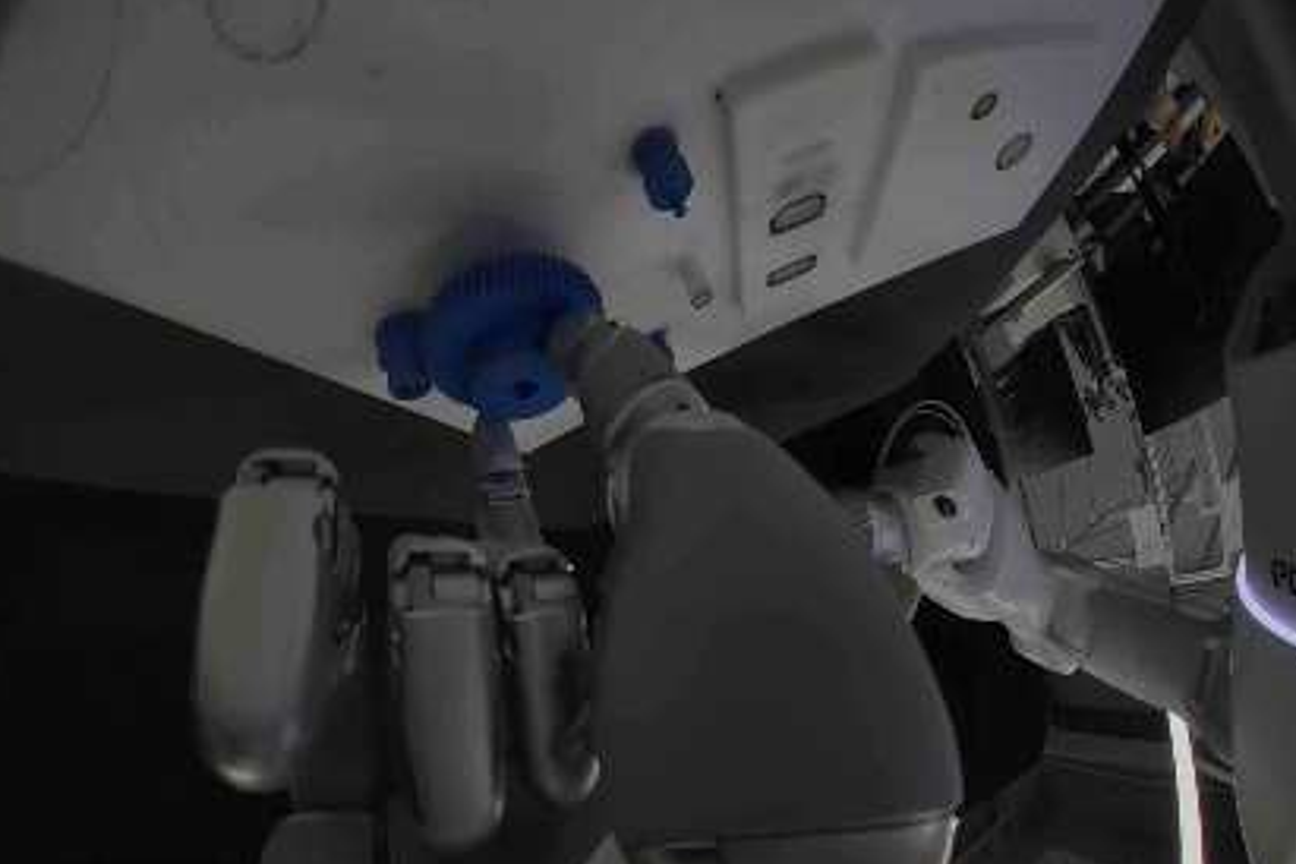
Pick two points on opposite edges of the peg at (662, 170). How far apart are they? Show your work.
Physical size ≈ 2.3 cm
Opposite edges: (645, 133), (683, 216)
Size in pixels = sqrt((683 - 645)^2 + (216 - 133)^2) = 91 px
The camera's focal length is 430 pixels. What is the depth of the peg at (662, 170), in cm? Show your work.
Depth = focal length * physical size / size in pixels = 430 * 2.3 / 91 = 10.9 cm
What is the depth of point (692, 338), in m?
0.231
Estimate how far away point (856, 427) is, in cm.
115.6
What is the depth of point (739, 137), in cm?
10.5
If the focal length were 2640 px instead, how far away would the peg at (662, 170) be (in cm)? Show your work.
Depth = focal length * physical size / size in pixels = 2640 * 2.3 / 91 = 66.7 cm
